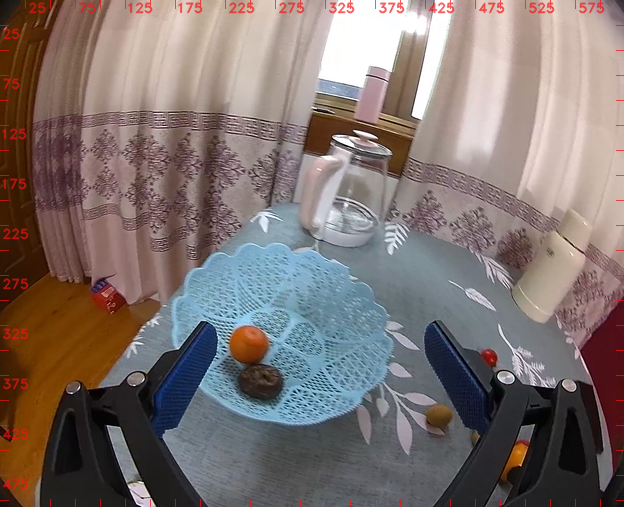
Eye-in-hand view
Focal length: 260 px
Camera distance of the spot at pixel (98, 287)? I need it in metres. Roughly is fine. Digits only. 0.97
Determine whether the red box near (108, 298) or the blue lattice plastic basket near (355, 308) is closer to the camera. blue lattice plastic basket
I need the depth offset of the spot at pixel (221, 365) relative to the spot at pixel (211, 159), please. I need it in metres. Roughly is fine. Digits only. -0.44
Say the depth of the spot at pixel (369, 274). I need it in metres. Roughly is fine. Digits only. 0.42
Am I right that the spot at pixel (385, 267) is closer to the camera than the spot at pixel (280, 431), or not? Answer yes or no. no
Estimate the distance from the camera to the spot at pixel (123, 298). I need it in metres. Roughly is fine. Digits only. 1.03
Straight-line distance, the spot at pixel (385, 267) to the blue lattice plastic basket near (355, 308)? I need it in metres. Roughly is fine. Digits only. 0.17
